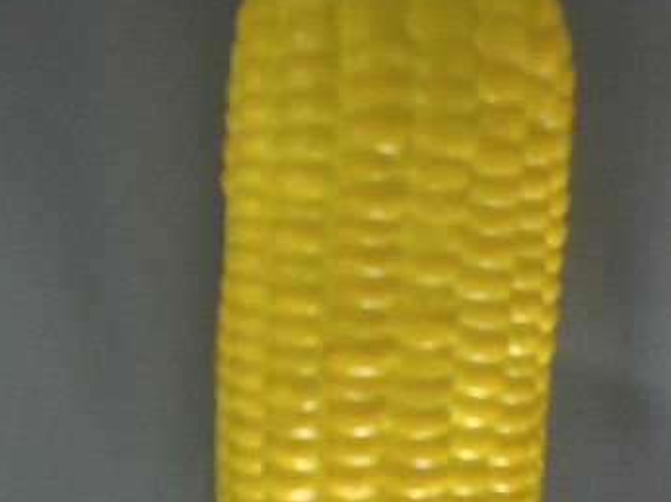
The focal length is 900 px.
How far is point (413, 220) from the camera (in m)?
0.112
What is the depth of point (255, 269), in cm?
12.0
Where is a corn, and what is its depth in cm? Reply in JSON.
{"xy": [403, 84], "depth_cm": 11.2}
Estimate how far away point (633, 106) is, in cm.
15.5
